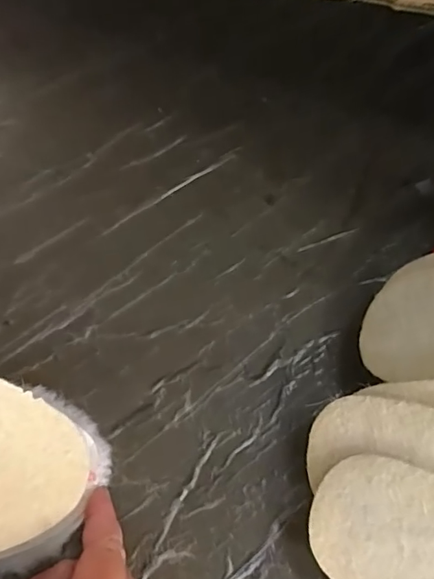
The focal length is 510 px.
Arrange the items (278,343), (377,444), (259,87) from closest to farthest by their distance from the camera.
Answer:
1. (377,444)
2. (278,343)
3. (259,87)

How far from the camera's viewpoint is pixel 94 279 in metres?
0.344

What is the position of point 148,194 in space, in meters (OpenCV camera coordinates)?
(-0.048, -0.066, 0.369)

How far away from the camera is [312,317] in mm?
316

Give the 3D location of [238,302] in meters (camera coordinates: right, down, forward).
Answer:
(0.014, 0.009, 0.328)

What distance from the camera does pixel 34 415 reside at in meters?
0.265

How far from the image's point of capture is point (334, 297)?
1.053ft

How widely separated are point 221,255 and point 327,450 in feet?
0.490

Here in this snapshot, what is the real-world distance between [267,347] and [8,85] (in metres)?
0.308

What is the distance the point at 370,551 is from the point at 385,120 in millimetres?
297

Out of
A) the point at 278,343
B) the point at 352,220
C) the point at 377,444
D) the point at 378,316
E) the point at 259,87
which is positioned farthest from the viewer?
the point at 259,87

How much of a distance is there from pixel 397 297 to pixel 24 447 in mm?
208

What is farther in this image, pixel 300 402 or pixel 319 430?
pixel 300 402

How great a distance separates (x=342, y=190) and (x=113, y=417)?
21.4 centimetres

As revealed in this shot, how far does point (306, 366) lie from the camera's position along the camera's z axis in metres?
0.303

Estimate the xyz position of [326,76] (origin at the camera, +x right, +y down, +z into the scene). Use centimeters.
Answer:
(8.8, -17.1, 41.5)

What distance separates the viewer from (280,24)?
44.8 centimetres

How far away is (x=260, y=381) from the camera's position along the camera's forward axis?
0.302 m

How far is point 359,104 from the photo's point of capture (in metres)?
0.392

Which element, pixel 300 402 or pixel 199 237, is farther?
pixel 199 237

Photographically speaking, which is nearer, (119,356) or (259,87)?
(119,356)

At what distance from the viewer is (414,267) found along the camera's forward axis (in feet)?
0.909

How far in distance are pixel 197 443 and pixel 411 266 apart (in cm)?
15.6
